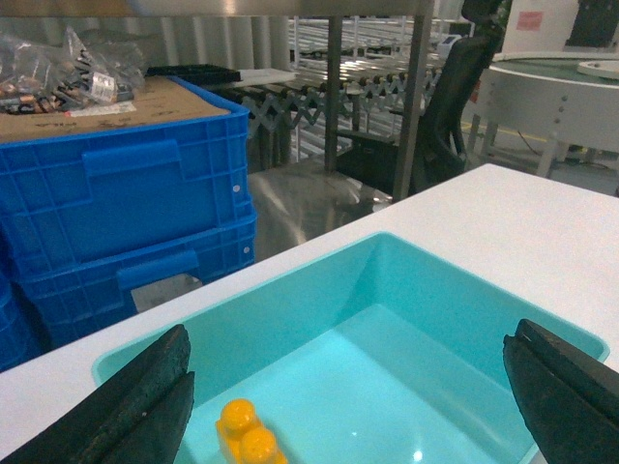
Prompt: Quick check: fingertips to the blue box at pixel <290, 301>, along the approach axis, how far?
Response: About 9.1 in.

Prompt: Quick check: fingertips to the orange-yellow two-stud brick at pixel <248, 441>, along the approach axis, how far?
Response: About 3.5 in.

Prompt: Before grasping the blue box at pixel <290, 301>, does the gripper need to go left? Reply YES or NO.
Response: YES.

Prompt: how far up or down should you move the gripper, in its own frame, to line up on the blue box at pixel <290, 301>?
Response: Down by 7.1 in.

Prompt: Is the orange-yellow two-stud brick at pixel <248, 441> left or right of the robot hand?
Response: Left.

